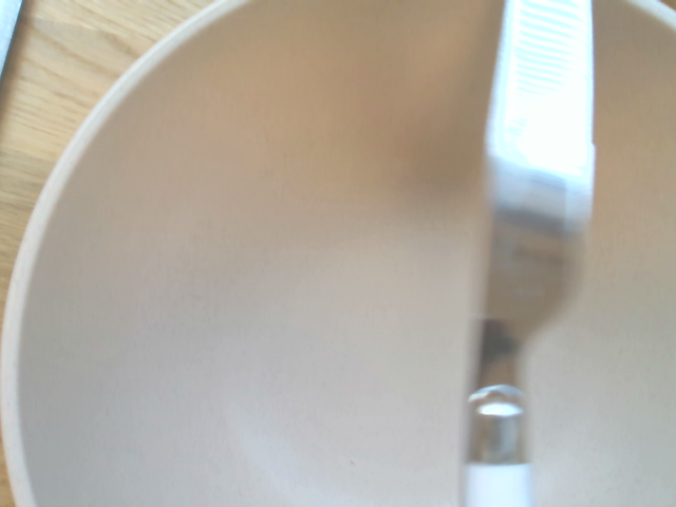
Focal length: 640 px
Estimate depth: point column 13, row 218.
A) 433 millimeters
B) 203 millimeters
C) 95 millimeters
B)
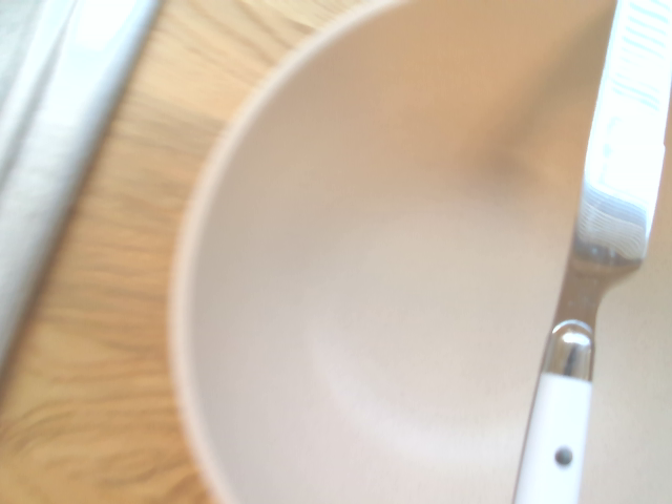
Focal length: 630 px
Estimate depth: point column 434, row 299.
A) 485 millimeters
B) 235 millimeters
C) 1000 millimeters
B)
